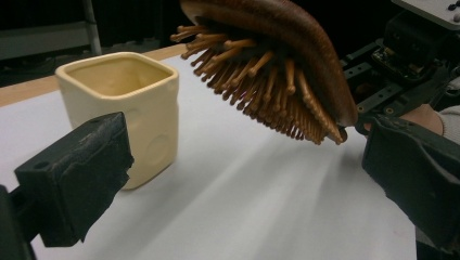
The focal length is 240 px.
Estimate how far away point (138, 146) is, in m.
0.208
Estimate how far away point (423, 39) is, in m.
0.182
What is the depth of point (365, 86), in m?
0.236
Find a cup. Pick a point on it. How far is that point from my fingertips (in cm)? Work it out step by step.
Where the fingertips would meet: pixel (251, 134), depth ≈ 11.2 cm
Cup: pixel (115, 82), depth ≈ 24.9 cm
Ahead = object depth − fingertip depth = 24.9 − 11.2 = 13.7 cm
Right of the fingertips ≈ -13.2 cm
Down from the fingertips ≈ -5.2 cm
Total distance = √(ahead² + right² + down²) = √(13.7² + (-13.2)² + (-5.2)²) = 19.7 cm
